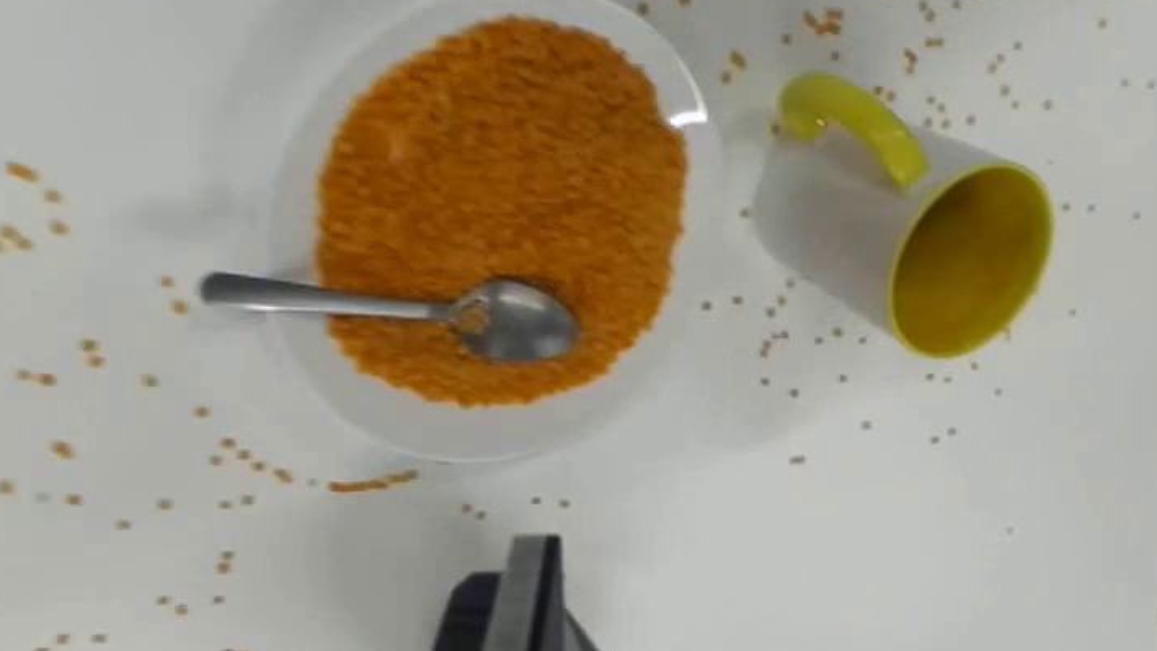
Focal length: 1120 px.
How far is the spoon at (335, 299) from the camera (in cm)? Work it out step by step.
Actual size ≈ 14.3 cm
Endpoints: (202, 283), (576, 330)
Size in the image = √((576 − 202)² + (330 − 283)²) = 377 px
Distance = focal length × actual size ÷ size in the image = 1120 × 14.3 ÷ 377 = 42.5 cm
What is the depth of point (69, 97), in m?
0.348
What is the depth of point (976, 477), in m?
0.655
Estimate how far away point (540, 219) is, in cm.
43.2
